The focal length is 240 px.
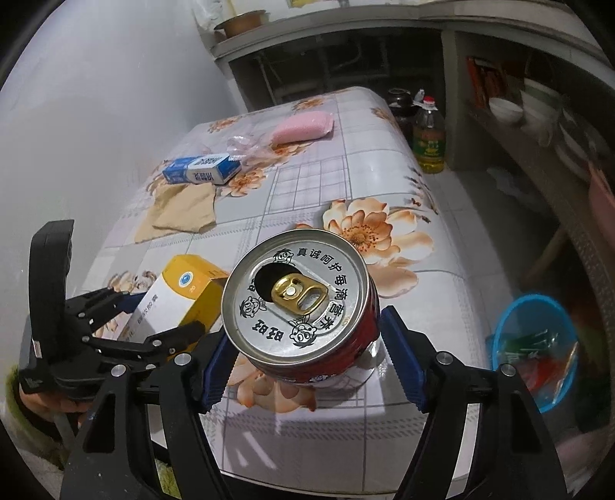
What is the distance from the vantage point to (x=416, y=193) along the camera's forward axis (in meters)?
0.231

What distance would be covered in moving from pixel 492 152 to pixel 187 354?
122.1 cm

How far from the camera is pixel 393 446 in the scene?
0.101 meters

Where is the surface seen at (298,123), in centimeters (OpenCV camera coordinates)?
(-2.7, -21.5, 35.2)

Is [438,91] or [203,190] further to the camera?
[438,91]

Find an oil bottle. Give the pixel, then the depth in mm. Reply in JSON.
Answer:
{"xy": [429, 135], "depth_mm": 811}

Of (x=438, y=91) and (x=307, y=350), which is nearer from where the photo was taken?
(x=307, y=350)

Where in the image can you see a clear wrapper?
(242, 148)

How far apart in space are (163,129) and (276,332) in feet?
2.551

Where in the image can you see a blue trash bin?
(538, 350)

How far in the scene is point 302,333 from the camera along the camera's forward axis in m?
0.079

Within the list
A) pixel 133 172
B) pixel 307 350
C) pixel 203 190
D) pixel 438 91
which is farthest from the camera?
pixel 438 91

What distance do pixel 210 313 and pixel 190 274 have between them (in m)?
0.039

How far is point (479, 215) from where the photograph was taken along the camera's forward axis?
2.433ft

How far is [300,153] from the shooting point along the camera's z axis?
0.339m

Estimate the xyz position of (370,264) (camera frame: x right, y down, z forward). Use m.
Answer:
(0.045, 0.009, 0.187)

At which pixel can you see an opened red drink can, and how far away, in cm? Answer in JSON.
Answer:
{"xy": [296, 296], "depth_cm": 8.5}

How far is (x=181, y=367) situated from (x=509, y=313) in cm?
52.3

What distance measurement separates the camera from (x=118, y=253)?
1.030 ft

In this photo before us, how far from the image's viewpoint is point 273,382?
0.148 m

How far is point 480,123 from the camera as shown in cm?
59.3
